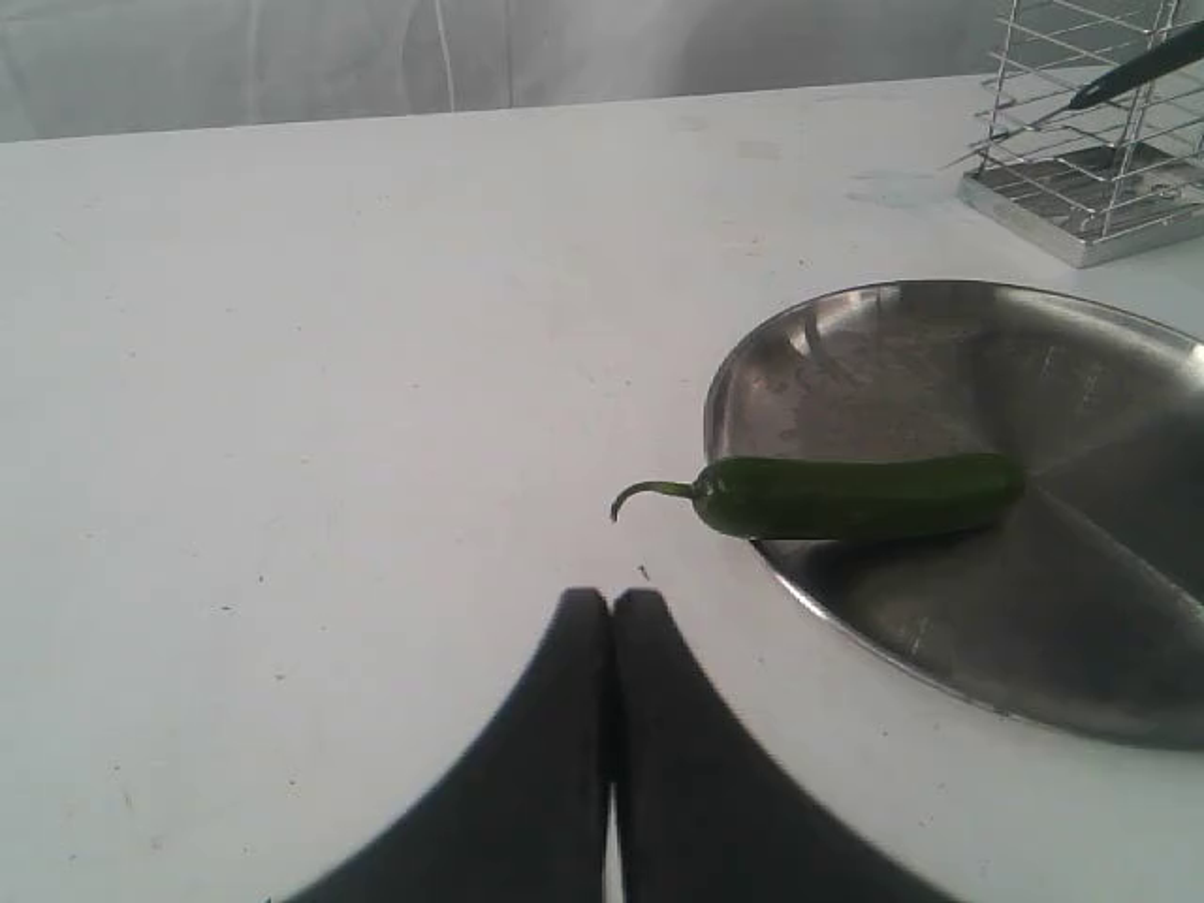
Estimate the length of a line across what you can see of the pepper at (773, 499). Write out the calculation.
Real size: about 14.7 cm
Edge pixels: (613, 502), (1016, 496)
Size in the image = sqrt((1016 - 613)^2 + (502 - 496)^2) = 403 px
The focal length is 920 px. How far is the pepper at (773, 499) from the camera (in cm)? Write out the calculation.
Depth = focal length * real size / size in the image = 920 * 14.7 / 403 = 33.6 cm
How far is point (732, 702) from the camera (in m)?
0.287
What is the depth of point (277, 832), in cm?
25.4
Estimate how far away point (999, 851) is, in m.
0.251
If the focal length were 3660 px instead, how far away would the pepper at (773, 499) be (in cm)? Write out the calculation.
Depth = focal length * real size / size in the image = 3660 * 14.7 / 403 = 133.5 cm
